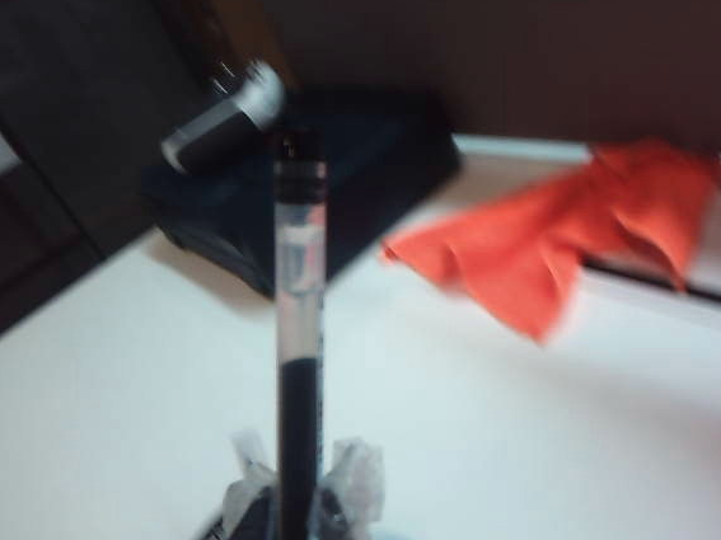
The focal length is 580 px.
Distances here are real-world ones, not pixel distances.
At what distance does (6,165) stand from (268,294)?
2.36 meters

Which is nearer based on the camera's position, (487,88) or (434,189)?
(487,88)

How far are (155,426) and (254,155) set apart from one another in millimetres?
334

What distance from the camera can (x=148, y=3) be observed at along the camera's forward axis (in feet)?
9.11

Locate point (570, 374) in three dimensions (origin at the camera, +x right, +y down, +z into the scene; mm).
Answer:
(139, 69, 386)

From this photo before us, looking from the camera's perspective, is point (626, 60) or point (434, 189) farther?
point (434, 189)

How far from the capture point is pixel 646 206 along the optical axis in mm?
439

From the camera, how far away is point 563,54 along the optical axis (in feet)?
1.65

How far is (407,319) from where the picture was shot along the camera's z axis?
49.4cm

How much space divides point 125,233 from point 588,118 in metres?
2.70

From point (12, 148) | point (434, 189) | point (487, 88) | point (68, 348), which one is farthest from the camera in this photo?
point (12, 148)

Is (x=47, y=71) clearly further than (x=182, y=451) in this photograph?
Yes

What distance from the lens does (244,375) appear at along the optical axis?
0.52 metres

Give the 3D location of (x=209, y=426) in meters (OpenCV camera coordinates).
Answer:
(-0.127, 0.131, 0.482)

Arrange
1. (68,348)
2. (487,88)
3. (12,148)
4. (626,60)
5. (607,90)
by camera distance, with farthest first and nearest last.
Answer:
(12,148) > (68,348) > (487,88) > (607,90) > (626,60)

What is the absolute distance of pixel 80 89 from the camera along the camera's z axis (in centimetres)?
261.3

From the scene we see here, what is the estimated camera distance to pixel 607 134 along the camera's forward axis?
0.53 meters

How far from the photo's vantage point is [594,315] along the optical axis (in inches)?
16.47

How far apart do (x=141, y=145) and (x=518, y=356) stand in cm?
280.6

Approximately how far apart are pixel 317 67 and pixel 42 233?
225.5 cm

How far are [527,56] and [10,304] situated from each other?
8.528 feet

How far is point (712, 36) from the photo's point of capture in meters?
0.41

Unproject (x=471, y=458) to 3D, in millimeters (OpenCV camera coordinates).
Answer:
(69, 118, 363)
